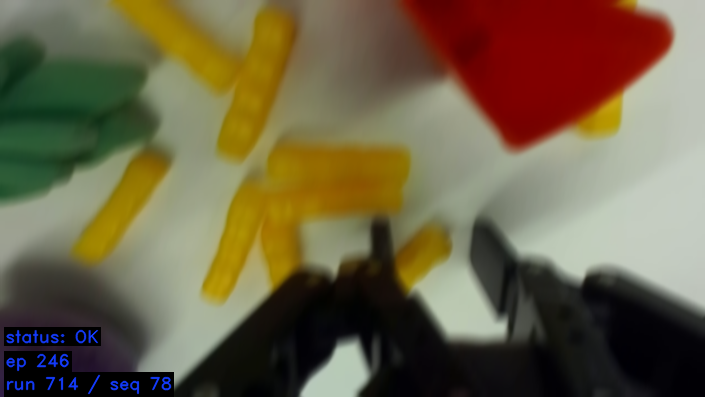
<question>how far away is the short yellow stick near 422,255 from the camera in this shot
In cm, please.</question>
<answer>Approximately 16.7 centimeters</answer>
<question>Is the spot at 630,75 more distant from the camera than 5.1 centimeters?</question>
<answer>Yes</answer>
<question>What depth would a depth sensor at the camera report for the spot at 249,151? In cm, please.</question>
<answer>Approximately 14.6 centimeters</answer>
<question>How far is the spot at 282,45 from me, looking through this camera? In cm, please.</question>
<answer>Approximately 13.3 centimeters</answer>
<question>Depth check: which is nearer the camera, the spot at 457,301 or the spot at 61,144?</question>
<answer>The spot at 61,144</answer>
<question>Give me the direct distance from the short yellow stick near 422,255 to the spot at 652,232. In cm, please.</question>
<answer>Approximately 10.0 centimeters</answer>
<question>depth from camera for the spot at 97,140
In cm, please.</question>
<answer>Approximately 13.3 centimeters</answer>
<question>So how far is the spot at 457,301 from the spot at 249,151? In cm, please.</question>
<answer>Approximately 11.5 centimeters</answer>
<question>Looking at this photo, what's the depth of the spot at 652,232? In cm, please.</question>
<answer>Approximately 17.4 centimeters</answer>
